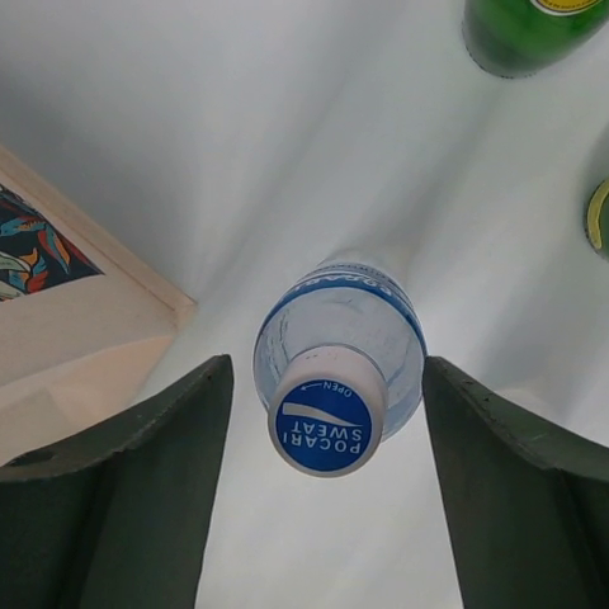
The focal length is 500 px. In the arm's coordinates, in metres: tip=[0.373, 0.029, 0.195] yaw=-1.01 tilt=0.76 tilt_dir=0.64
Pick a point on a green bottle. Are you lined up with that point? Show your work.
Green bottle: at (515, 37)
Going straight down, the gripper lands at: (326, 364)
Offset right in the image ≈ 0.082 m
Offset up in the image ≈ 0.132 m
Image right, in the arm's axes = (cos(yaw), sin(yaw)) = (cos(-1.01), sin(-1.01)) = (0.532, -0.847)
Image up, in the arm's axes = (-sin(yaw), cos(yaw)) = (0.847, 0.532)
Move = offset right * image right + offset up * image up = 0.082 * (0.532, -0.847) + 0.132 * (0.847, 0.532) = (0.155, 0.001) m
Goal = tip + move = (0.373, 0.029) + (0.155, 0.001) = (0.528, 0.030) m
Distance to move = sqrt(0.155^2 + 0.001^2) = 0.155 m
Lined up (within 0.02 m)? 0.155 >= 0.02, so no
